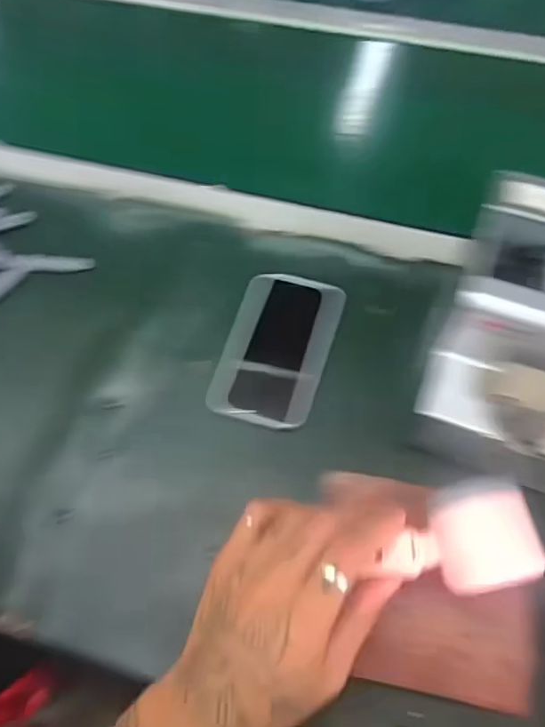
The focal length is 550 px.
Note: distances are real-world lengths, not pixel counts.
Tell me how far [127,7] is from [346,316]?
40.1cm

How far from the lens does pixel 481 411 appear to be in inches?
15.40

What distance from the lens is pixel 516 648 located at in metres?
0.355

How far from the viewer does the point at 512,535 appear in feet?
1.045

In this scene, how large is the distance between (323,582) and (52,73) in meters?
0.610

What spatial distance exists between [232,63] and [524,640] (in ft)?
2.035

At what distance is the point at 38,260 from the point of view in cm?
54.7

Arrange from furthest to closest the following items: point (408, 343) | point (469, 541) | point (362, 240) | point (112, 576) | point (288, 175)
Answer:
1. point (288, 175)
2. point (362, 240)
3. point (408, 343)
4. point (112, 576)
5. point (469, 541)

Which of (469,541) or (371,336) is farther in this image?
(371,336)

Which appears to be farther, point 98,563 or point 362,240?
point 362,240

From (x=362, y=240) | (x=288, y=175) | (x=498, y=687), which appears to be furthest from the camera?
(x=288, y=175)

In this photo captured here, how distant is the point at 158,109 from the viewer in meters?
0.620

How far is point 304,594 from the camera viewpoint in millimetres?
287

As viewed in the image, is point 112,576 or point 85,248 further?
point 85,248

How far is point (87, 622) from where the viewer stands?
41.8 cm

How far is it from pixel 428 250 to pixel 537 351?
17.0 cm

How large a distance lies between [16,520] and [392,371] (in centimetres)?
34.1

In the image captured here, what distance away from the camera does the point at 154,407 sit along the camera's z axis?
481 millimetres

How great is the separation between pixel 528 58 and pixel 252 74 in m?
0.363

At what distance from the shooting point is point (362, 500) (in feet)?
1.327

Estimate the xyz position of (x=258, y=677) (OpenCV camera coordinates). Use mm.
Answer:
(-7, 162, 287)

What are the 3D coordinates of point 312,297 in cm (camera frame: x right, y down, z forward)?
(3.8, -6.3, 51.5)

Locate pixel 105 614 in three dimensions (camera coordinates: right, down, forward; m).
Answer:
(-0.126, 0.190, 0.421)
